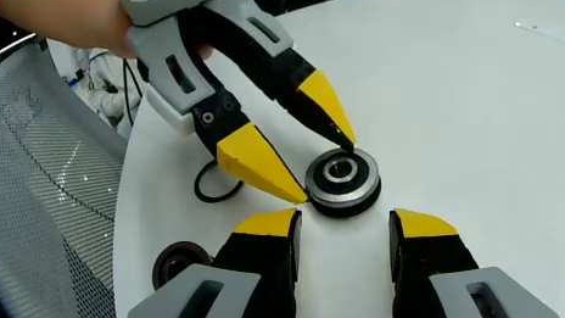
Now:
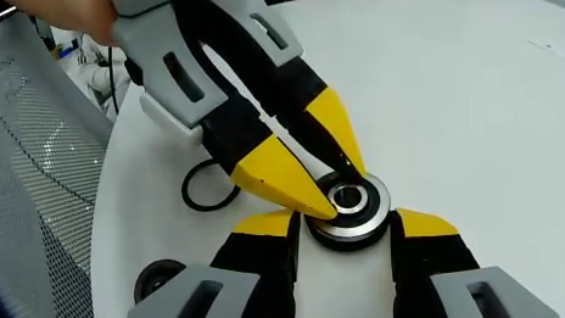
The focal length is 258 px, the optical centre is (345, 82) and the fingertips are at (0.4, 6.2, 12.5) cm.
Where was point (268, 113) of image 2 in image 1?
[269, 97]
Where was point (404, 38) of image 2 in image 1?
[393, 35]
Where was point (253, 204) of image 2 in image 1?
[255, 198]
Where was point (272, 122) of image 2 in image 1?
[271, 105]
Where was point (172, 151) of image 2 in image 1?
[184, 154]
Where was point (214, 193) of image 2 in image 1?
[221, 187]
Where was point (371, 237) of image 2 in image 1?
[362, 203]
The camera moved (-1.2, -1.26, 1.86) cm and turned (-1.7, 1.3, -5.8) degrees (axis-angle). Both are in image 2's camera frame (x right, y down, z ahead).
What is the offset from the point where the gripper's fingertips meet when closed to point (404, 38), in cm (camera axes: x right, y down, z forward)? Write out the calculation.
Same point in image 1: (393, 35)
Lens distortion: small
With the camera's turn undone = (393, 35) rotated by (1.7, -1.3, 5.8) degrees = (392, 32)
Disparity in x = 392 - 404 = -12 px
Pixels from centre = 392 - 345 = 47 px
Depth = (focal length * move right - pixels from centre * move ahead) / disparity = (258 * (-1.2) - 47 * 1.86) / (-12) = (-309.6 - 87.42) / (-12) = -397.02 / (-12) = 33.1 cm
Right of the camera ~ 7.9 cm
Down from the camera ~ -5.8 cm
Offset = (right, down, depth) - fingertips = (7.9, -5.8, 33.1) - (0.4, 6.2, 12.5) = (7.5, -12.0, 20.6) cm
Between the fingers? no
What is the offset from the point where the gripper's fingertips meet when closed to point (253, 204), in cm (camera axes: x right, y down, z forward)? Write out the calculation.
Same point in image 1: (255, 198)
Lens distortion: too large to triangulate
Depth ~ 13.1 cm
Right of the camera ~ -5.3 cm
Down from the camera ~ 7.0 cm
Offset = (right, down, depth) - fingertips = (-5.3, 7.0, 13.1) - (0.4, 6.2, 12.5) = (-5.7, 0.8, 0.6) cm
Between the fingers? no
